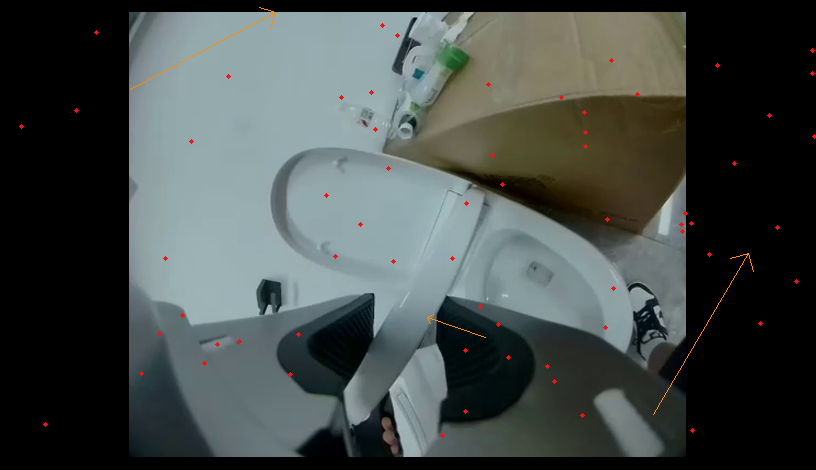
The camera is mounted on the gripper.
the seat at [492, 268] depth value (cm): 50.6
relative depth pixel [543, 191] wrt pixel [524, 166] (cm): 10.0
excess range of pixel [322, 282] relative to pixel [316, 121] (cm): 27.9
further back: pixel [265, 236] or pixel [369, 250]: pixel [265, 236]
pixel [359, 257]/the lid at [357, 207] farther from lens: pixel [359, 257]
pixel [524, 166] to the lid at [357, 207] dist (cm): 41.2
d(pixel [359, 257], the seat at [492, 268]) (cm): 43.3
